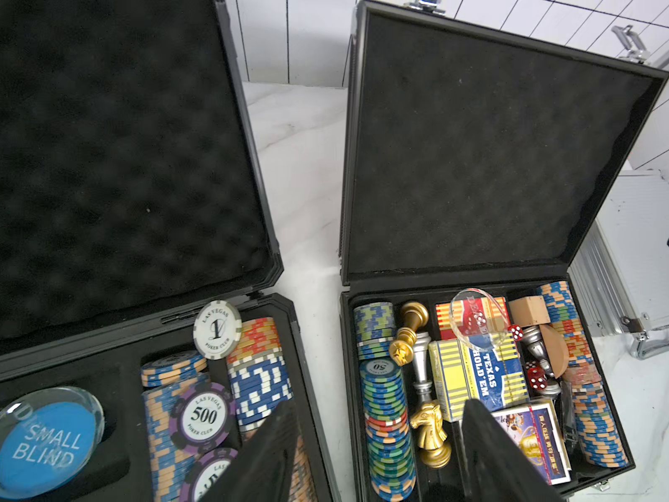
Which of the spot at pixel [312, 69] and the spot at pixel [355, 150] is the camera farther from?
spot at pixel [312, 69]

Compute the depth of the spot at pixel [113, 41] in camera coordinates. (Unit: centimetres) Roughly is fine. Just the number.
18

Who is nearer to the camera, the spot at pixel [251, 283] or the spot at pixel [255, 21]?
spot at pixel [251, 283]

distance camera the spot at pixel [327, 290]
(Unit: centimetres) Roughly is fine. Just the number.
30

